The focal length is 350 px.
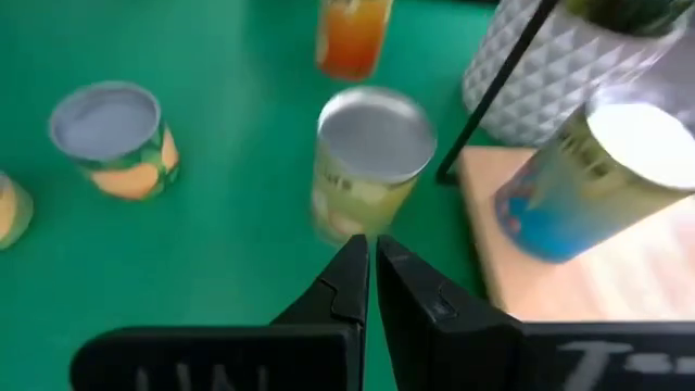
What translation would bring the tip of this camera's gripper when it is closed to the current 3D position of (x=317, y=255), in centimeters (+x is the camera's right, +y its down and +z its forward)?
(-3.3, 2.6, 15.7)

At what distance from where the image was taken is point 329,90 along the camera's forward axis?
360 millimetres

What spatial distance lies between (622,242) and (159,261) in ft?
1.076

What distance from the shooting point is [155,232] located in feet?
0.847

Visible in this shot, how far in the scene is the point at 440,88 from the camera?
38.4cm

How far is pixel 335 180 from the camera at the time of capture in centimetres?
21.1

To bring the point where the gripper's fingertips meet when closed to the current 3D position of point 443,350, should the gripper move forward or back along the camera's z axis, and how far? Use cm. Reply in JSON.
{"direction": "back", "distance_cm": 5.4}

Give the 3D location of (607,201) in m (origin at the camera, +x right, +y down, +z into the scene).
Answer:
(0.134, 0.003, 0.179)

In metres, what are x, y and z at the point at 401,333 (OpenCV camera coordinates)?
(0.012, 0.030, 0.078)

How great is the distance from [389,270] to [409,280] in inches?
0.43

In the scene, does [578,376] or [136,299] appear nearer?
[578,376]

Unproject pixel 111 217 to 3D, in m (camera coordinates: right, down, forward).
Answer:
(-0.175, 0.016, 0.259)

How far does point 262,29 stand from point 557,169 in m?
0.343

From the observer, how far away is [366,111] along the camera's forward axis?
210mm

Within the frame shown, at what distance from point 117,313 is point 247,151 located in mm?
153

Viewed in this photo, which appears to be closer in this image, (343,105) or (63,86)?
(343,105)

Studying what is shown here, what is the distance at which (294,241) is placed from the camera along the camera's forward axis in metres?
0.270

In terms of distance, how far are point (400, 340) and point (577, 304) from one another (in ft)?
0.653

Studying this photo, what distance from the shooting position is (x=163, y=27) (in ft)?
1.238

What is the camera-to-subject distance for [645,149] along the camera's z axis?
16.7cm

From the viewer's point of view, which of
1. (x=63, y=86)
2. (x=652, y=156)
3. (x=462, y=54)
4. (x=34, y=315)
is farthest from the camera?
(x=462, y=54)

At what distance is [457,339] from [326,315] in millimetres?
22

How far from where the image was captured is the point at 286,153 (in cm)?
31.3

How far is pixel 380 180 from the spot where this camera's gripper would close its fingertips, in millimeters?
90

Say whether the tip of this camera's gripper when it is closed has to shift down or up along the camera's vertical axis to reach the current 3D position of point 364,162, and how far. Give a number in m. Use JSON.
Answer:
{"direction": "up", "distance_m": 0.037}

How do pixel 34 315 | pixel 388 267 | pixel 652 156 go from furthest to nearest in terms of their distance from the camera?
pixel 34 315 > pixel 652 156 > pixel 388 267

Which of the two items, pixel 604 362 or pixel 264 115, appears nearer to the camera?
pixel 604 362
